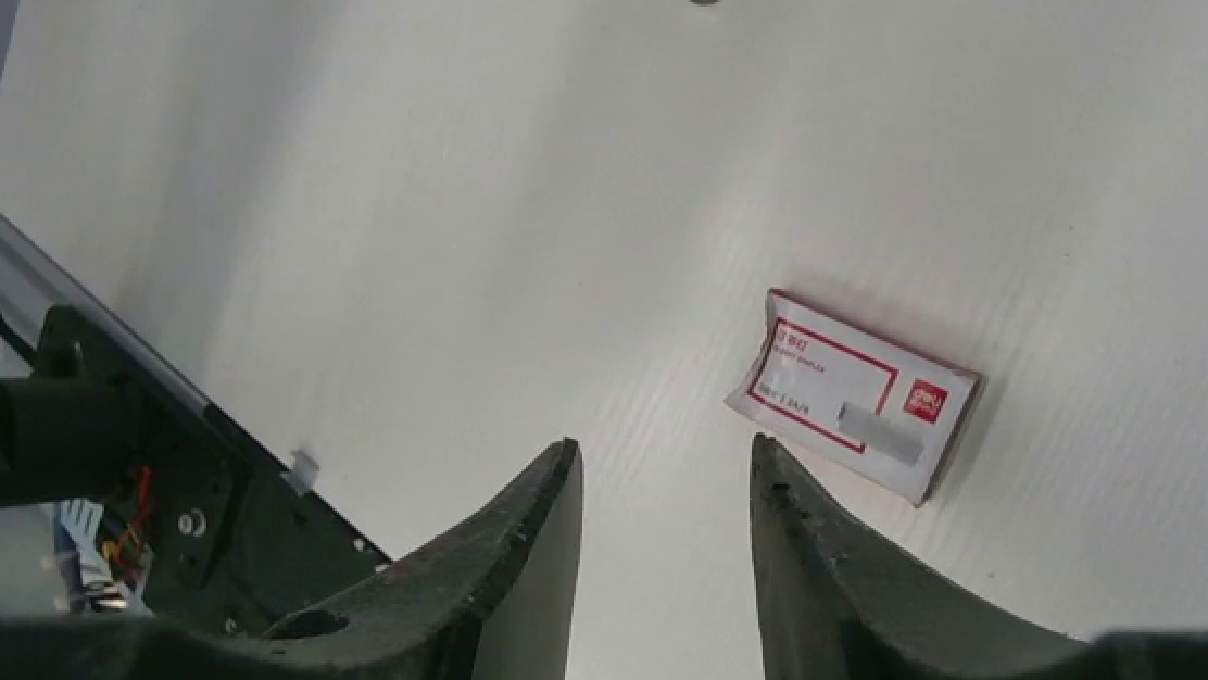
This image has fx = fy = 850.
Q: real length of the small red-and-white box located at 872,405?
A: 0.064 m
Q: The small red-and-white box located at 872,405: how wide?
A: 0.038 m
